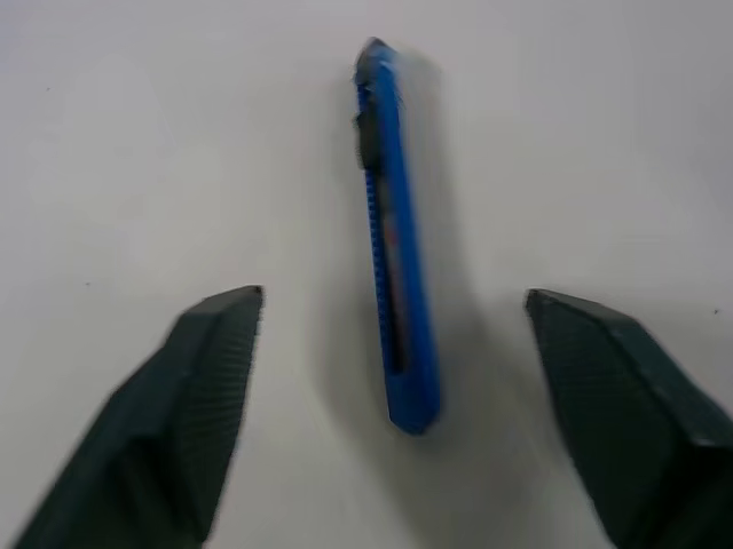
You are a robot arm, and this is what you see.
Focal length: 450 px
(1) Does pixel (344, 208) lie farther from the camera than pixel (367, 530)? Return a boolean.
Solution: true
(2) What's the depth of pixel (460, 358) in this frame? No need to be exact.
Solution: approximately 0.11 m
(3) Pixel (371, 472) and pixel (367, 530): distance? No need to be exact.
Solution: approximately 0.01 m
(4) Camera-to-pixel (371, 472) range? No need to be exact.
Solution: approximately 0.10 m
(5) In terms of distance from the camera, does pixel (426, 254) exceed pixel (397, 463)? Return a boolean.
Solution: true
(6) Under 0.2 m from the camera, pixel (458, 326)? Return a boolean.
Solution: true
